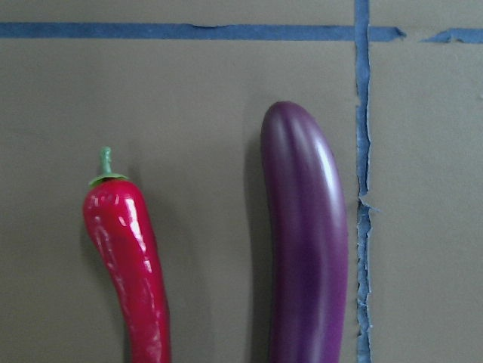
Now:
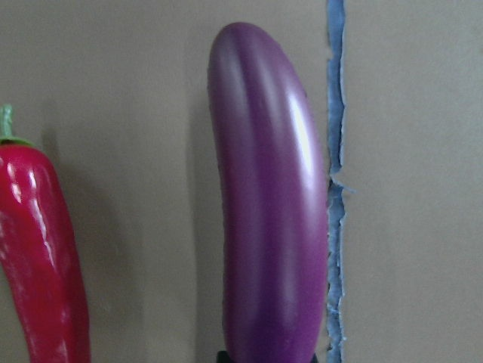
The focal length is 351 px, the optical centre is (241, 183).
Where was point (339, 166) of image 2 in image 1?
[366, 190]
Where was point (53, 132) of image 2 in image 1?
[137, 165]
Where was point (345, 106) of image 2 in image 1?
[370, 142]
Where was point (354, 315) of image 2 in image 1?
[378, 309]
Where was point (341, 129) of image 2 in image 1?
[368, 161]
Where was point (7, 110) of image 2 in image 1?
[107, 152]
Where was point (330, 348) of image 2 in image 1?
[360, 333]
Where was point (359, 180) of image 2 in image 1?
[382, 201]
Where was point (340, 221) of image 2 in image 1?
[367, 233]
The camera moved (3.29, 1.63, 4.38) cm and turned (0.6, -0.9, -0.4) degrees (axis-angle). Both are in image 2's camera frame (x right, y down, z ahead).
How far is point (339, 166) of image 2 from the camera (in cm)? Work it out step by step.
Match in image 1: (366, 190)
Lens distortion: small
Without the rotation = (366, 190) rotated by (-0.6, 0.9, 0.4) degrees = (372, 195)
Shift in x = 372 − 339 = 33 px
Pixels from centre = 372 − 241 = 131 px
Depth = (focal length × move right − pixels from centre × move ahead) / shift = (351 × 3.29 − 131 × 4.38) / 33 = (1154.79 − 573.78) / 33 = 581.01 / 33 = 17.6 cm
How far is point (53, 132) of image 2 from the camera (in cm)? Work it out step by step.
Match in image 1: (137, 165)
Lens distortion: small
Without the rotation = (137, 165) rotated by (-0.6, 0.9, 0.4) degrees = (143, 168)
Shift in x = 143 − 53 = 90 px
Pixels from centre = 143 − 241 = -98 px
Depth = (focal length × move right − pixels from centre × move ahead) / shift = (351 × 3.29 − (-98) × 4.38) / 90 = (1154.79 − (-429.24)) / 90 = 1584.03 / 90 = 17.6 cm
